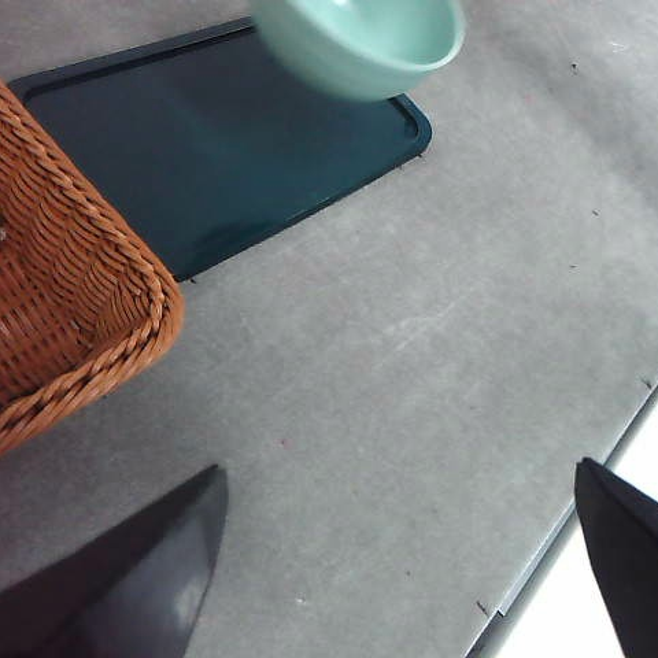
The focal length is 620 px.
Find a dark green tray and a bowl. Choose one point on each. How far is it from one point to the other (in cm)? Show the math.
Dark green tray: at (196, 136), depth ≈ 41.5 cm
Bowl: at (355, 48), depth ≈ 34.9 cm
Difference across the image ≈ 11.4 cm
Depth difference = 41.5 − 34.9 = 6.6 cm
Total distance = √(difference across the image² + depth difference²) = √(11.4² + 6.6²) = 13.2 cm
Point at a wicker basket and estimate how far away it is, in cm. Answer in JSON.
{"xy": [69, 307], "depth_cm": 32.1}
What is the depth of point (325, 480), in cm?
34.2
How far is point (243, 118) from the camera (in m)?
0.439
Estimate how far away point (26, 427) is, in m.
0.246
